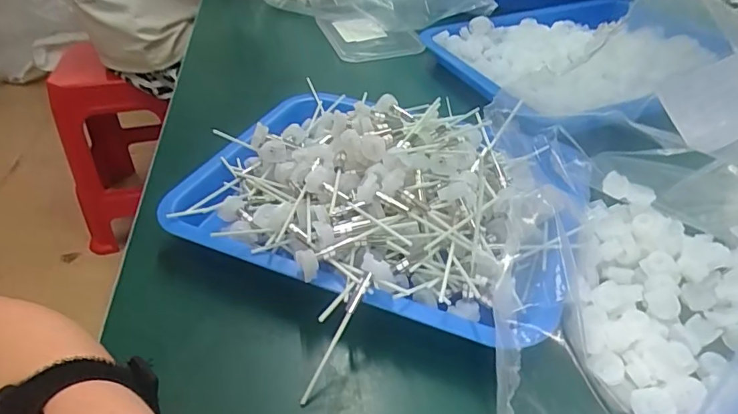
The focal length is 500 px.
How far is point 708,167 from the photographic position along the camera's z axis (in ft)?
1.17

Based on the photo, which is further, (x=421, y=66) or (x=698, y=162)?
(x=421, y=66)

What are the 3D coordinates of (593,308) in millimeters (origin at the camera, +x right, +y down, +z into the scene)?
(134, 61, 300)

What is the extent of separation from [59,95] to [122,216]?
32.8 centimetres

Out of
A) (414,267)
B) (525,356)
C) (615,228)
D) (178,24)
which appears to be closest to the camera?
(525,356)

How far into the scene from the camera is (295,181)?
374 millimetres

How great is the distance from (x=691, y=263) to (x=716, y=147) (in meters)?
0.09

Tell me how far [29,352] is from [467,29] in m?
0.54

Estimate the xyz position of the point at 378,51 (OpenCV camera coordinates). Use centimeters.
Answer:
(1.2, -19.6, 63.2)

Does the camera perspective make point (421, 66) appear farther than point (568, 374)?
Yes

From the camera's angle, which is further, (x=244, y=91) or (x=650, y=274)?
(x=244, y=91)

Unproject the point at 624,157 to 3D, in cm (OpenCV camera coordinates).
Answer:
(18.1, -3.5, 35.6)

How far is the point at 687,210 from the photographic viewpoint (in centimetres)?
36.8

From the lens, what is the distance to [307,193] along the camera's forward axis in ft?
1.15

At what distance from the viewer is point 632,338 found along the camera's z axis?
27.9 cm

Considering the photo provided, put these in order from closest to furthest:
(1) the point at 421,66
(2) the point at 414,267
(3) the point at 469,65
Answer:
(2) the point at 414,267
(3) the point at 469,65
(1) the point at 421,66

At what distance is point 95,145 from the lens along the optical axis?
1.44 metres

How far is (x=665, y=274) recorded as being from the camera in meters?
0.32

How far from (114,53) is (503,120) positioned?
41.71 inches

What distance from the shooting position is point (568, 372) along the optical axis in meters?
0.28

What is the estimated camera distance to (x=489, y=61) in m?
0.57

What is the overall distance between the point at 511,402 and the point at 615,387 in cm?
6.6

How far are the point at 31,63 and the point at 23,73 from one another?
6.4 cm
